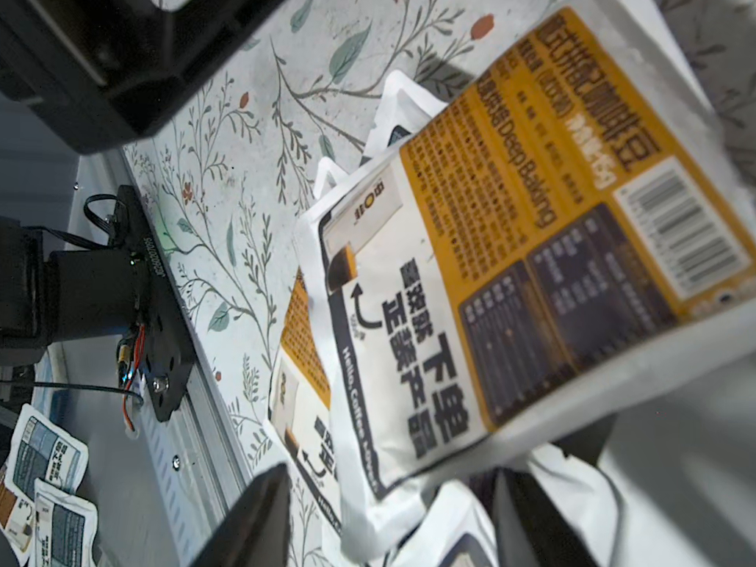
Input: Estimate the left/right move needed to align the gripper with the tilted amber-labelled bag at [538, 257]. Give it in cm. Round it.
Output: My estimate is 3 cm to the right.
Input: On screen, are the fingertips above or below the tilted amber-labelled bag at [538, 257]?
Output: The fingertips appear below the tilted amber-labelled bag at [538, 257] in the photo.
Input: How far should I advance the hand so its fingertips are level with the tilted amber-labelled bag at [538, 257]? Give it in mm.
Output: About 20 mm.
